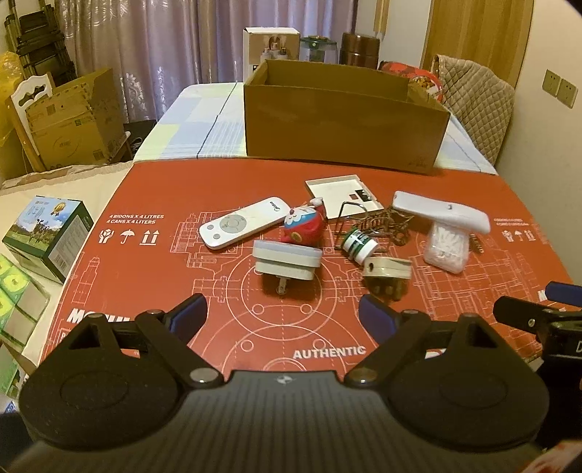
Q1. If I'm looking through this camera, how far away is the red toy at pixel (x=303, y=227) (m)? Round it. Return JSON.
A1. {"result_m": 0.29}

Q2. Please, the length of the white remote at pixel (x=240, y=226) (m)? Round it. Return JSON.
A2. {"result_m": 0.12}

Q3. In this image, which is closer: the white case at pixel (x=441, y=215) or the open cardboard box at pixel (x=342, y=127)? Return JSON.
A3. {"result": "white case"}

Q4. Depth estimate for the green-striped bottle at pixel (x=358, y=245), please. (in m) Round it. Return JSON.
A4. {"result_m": 0.29}

